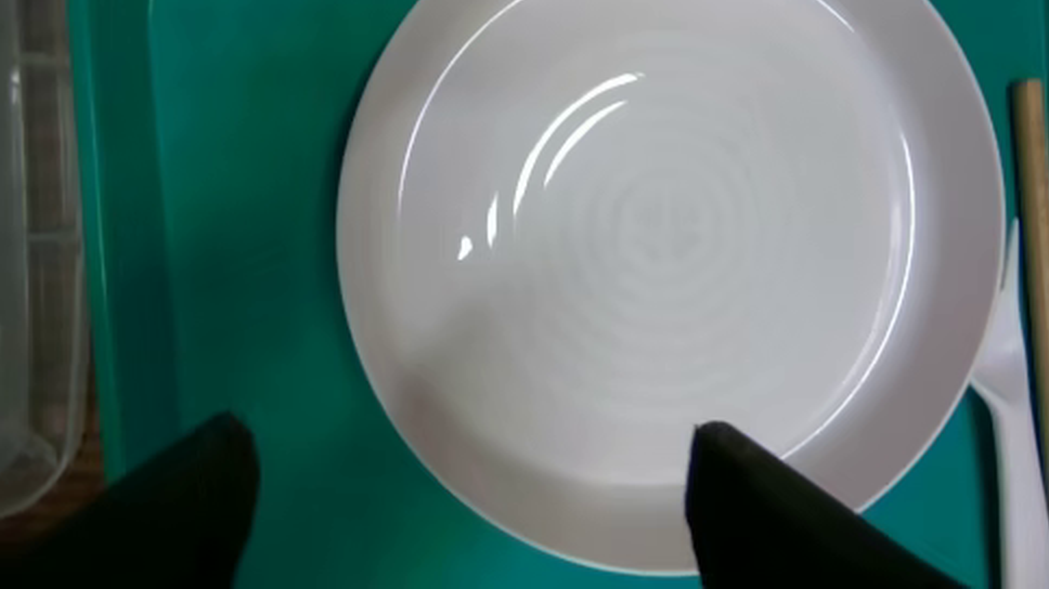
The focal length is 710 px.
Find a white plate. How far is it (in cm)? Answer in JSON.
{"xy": [672, 198], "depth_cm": 20.4}
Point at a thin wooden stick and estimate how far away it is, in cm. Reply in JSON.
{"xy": [1028, 100], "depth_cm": 21.7}
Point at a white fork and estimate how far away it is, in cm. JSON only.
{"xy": [1000, 369], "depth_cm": 21.4}
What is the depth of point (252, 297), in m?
0.194
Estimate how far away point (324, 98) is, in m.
0.196
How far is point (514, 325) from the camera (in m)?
0.198
